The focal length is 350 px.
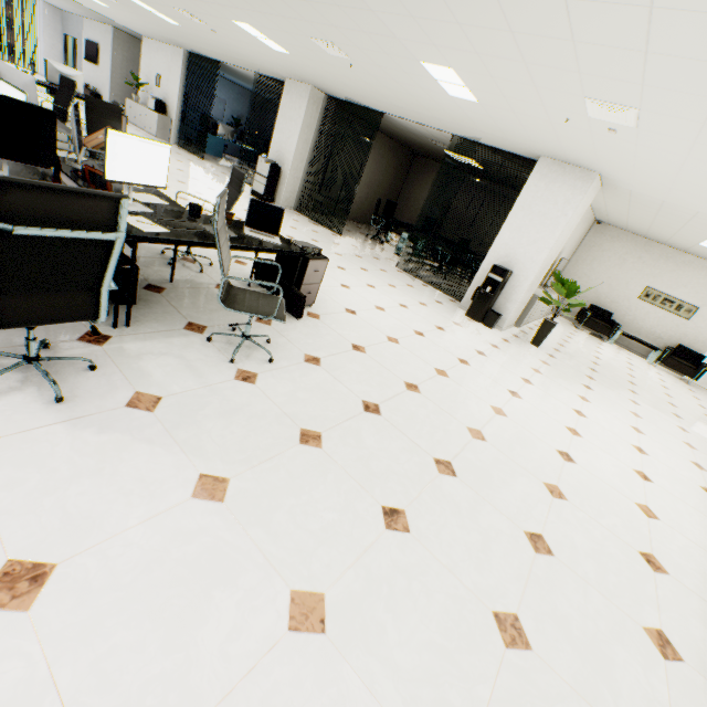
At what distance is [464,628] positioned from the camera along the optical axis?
1693 millimetres

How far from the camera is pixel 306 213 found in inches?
426

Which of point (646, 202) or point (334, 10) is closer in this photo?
point (334, 10)

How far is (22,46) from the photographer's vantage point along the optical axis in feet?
194

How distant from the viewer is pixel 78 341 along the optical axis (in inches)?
94.6

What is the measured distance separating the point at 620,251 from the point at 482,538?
1204 cm

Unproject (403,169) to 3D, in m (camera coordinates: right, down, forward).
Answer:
(2.00, -7.30, 14.03)

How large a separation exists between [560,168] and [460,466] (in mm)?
5908

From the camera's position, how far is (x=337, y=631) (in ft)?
4.87

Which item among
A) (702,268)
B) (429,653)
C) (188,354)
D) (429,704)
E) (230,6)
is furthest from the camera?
(702,268)

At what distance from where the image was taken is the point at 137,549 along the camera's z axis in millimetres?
1474

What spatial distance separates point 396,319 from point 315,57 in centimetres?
488

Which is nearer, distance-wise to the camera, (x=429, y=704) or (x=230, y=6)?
(x=429, y=704)

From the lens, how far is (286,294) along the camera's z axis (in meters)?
3.99

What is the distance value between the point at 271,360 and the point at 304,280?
4.40 feet

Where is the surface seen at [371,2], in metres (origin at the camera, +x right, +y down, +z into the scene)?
(0.17, -3.32, 3.34)

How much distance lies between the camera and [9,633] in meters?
1.14

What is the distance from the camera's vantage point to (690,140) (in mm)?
3377

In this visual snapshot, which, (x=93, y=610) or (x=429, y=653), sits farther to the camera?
(x=429, y=653)

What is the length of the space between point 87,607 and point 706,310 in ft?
45.8

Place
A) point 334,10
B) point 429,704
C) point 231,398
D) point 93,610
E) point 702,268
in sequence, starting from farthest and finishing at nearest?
point 702,268 > point 334,10 > point 231,398 > point 429,704 > point 93,610

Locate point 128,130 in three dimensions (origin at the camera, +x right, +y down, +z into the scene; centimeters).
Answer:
(-771, -763, 1212)

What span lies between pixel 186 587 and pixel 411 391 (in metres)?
2.51
